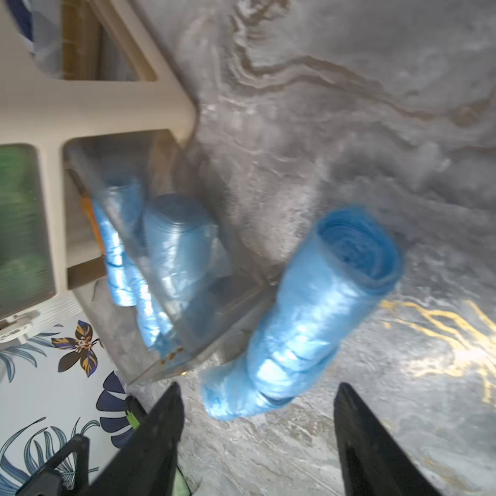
In the eye-in-hand camera, how far vertically is the blue trash-bag roll at 180,230 from the gripper's approach line? Answer in mm. up: 29 mm
How should I move, left or right, to get my gripper in line with the blue trash-bag roll at 180,230? left
